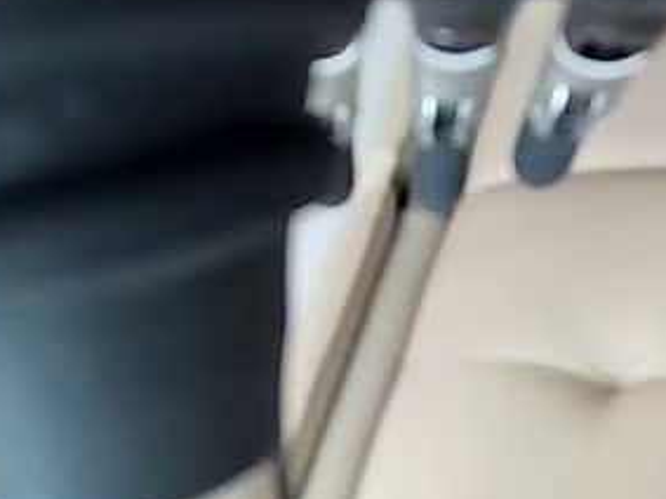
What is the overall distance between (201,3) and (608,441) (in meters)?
0.510

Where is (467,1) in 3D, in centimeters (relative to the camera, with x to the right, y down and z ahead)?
(1.6, -2.8, 8.8)

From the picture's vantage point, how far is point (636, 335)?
538mm

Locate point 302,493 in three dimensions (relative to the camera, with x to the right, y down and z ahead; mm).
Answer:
(-28, 219, 612)

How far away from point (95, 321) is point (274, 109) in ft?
0.105

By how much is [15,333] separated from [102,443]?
0.79 inches

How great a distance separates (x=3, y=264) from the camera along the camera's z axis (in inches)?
2.61

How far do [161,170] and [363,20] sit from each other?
0.024 meters

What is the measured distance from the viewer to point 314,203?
0.076 m

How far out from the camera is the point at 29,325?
78 millimetres

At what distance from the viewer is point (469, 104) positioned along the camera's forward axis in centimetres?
15.4

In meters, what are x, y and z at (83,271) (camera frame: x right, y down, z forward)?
(-0.023, 0.002, 0.066)

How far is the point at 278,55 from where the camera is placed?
0.211ft

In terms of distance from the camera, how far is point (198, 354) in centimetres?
8.6

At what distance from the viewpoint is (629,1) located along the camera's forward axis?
0.089m

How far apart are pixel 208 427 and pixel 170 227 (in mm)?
37

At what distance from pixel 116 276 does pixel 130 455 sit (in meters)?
0.035

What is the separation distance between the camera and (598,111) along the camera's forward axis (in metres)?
0.149
